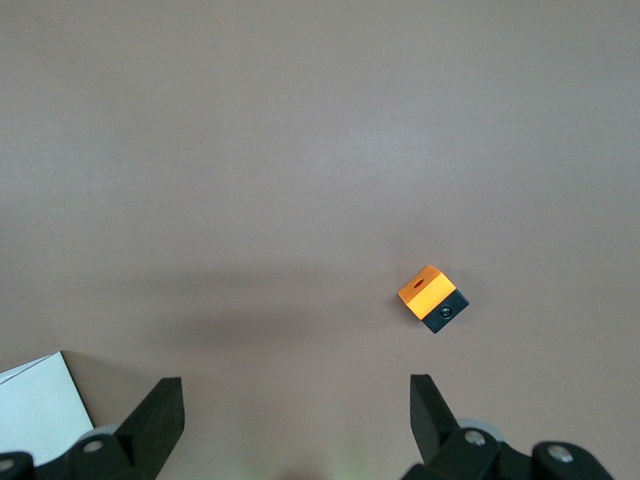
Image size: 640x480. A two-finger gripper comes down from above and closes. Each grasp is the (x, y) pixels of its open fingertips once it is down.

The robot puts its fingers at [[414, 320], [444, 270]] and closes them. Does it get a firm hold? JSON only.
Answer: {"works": true}

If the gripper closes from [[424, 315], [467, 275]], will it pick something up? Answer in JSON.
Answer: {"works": false, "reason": "finger_hits_object"}

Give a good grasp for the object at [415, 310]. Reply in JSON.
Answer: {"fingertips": [[411, 318], [454, 279]]}

